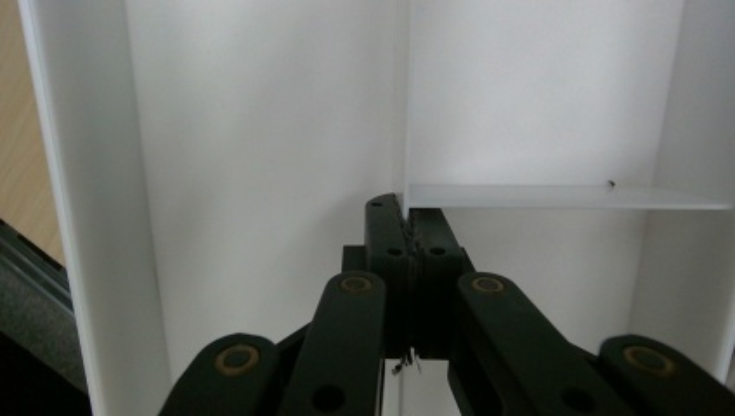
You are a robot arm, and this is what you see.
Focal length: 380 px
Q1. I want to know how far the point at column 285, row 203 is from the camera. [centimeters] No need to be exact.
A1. ~17 cm.

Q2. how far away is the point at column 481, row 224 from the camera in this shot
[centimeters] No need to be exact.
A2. ~16 cm.

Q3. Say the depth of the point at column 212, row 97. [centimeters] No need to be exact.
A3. ~15 cm.

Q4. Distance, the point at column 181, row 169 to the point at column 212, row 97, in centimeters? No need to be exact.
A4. ~3 cm.

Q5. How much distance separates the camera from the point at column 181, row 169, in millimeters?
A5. ~162 mm.

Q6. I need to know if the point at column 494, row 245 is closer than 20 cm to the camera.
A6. Yep.

